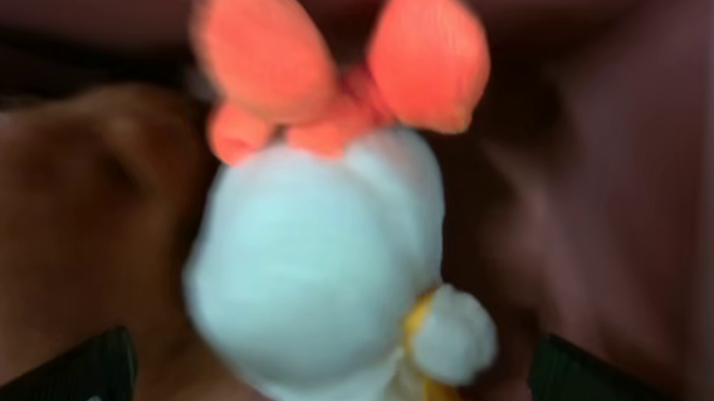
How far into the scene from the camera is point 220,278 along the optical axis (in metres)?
0.094

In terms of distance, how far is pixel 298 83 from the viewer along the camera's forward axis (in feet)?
0.265

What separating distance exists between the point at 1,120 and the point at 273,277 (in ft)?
0.233

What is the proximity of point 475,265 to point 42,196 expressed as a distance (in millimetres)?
138

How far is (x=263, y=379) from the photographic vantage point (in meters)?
0.098

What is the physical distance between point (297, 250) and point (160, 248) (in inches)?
1.62

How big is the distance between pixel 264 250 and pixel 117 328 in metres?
0.035

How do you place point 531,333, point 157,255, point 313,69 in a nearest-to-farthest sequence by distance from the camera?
point 313,69
point 157,255
point 531,333

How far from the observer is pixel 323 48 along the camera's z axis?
8.1cm

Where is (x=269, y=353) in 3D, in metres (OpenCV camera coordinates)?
(-0.020, 0.036, 0.094)

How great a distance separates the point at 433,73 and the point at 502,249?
3.62 inches

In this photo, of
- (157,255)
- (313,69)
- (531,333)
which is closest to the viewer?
(313,69)

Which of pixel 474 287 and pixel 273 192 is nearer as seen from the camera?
pixel 273 192

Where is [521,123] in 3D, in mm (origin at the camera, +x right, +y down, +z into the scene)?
(60, -28, 152)

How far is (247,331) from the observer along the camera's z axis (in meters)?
0.093

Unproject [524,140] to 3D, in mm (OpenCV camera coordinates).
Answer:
(62, -22, 153)

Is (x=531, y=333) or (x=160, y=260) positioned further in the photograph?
(x=531, y=333)

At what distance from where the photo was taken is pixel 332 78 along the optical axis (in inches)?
3.34

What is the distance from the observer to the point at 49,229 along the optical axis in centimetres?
9.0

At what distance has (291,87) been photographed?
81 mm

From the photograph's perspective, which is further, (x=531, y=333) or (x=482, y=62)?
(x=531, y=333)

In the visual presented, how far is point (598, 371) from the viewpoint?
0.249 ft
